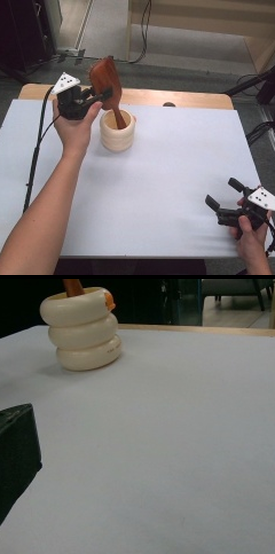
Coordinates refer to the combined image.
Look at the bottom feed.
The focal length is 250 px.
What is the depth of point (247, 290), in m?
2.990
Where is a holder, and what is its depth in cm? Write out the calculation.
Position in the image: (82, 327)
Opposite edges: (75, 296), (88, 369)
Apparent size = sqrt((88 - 75)**2 + (369 - 296)**2) = 74 px
Real size ~ 9.6 cm
Depth = focal length * real size / apparent size = 250 * 9.6 / 74 = 32.4 cm
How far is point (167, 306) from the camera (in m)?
1.579
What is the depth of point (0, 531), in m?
0.164
